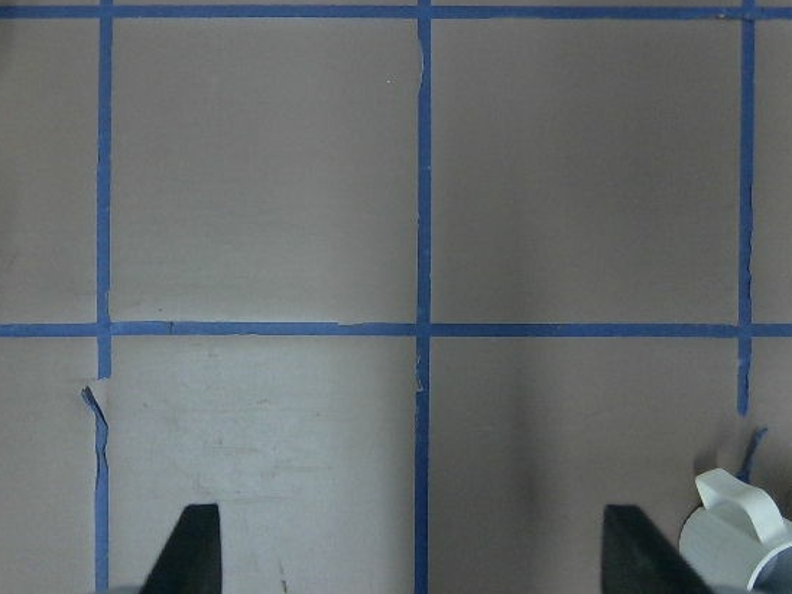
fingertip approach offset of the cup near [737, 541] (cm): 26.0
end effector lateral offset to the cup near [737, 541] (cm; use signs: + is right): 23.3
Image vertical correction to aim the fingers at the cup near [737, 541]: down
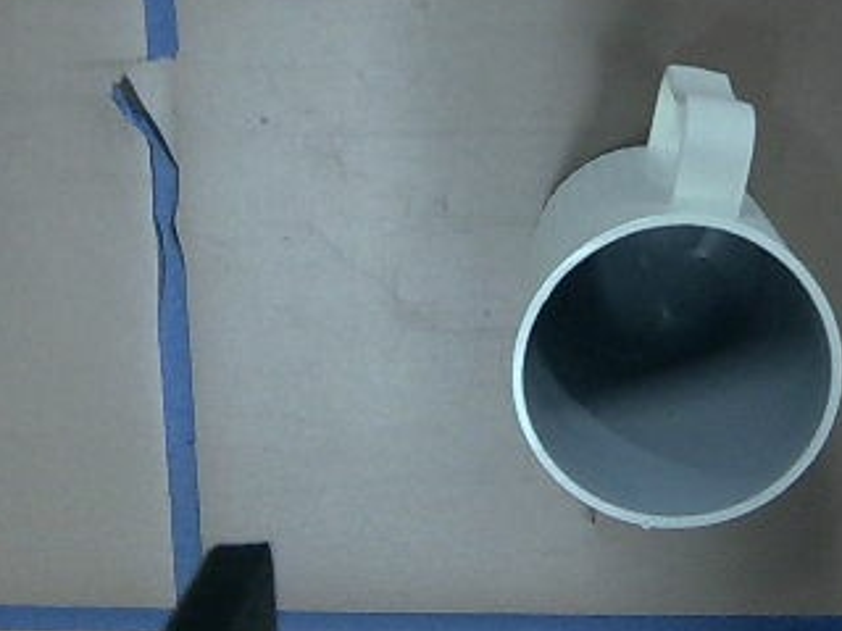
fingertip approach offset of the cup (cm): 22.7
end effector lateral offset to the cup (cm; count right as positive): 2.9
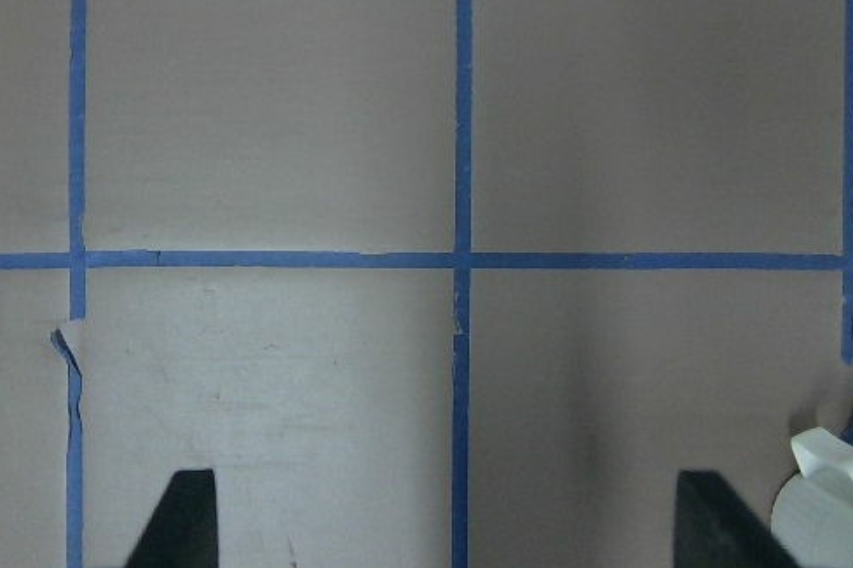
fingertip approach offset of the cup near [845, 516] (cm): 25.9
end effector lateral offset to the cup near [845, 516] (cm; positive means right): 23.5
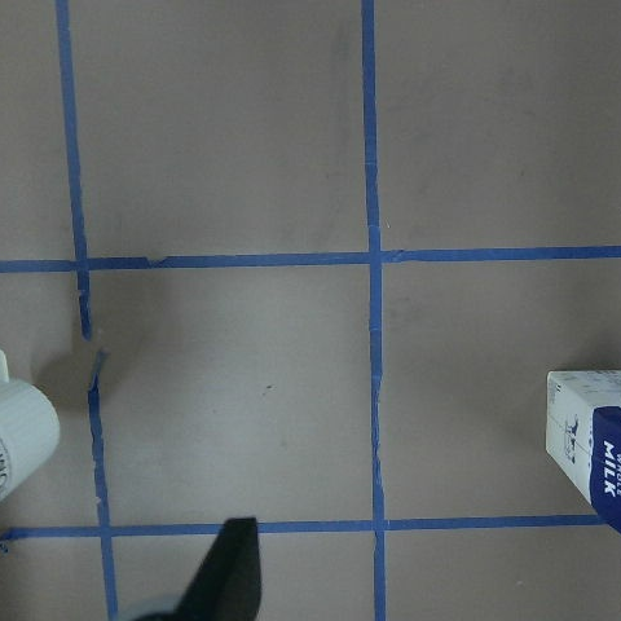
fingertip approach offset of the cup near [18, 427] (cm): 26.7
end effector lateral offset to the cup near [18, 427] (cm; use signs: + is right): -28.3
